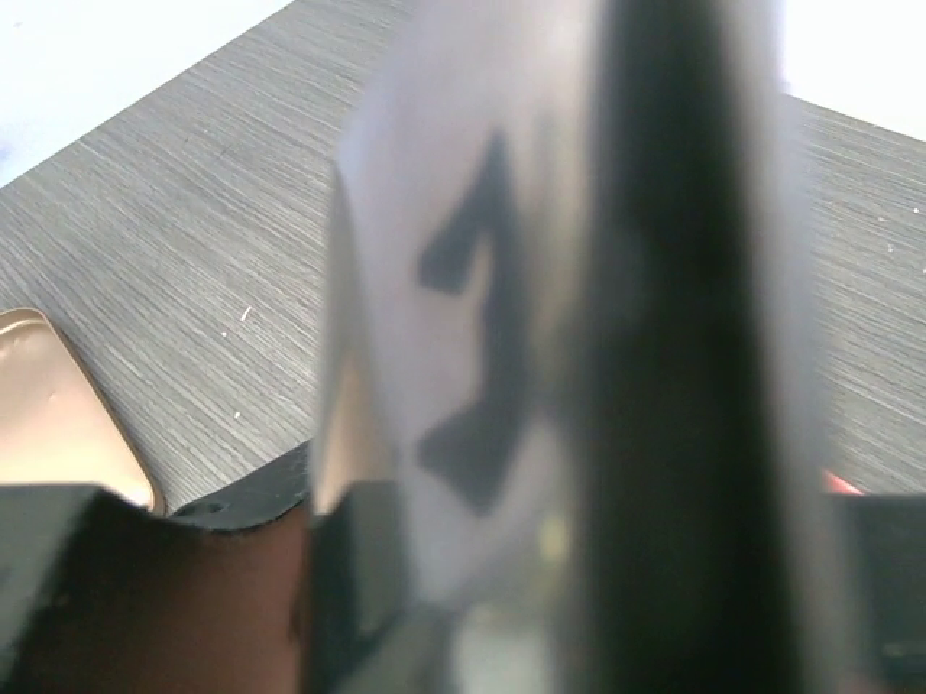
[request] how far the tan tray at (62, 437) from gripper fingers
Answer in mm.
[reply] approx. 265 millimeters
